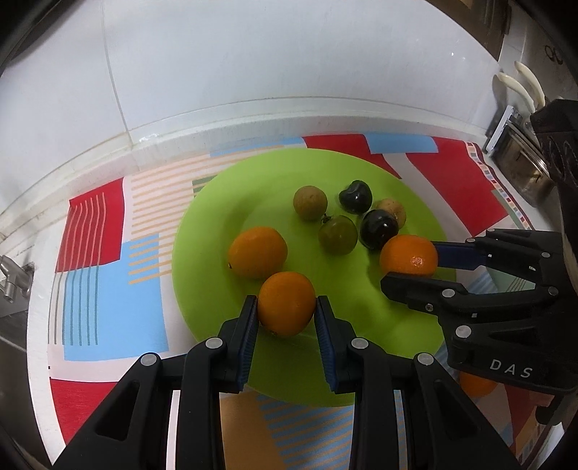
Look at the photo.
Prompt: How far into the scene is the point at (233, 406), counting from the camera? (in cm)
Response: 10.5

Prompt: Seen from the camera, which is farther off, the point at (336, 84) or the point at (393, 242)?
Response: point at (336, 84)

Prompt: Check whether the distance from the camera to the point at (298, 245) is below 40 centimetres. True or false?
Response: true

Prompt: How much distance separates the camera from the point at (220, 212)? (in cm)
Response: 16.7

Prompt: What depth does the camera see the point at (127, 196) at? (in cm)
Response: 18.2

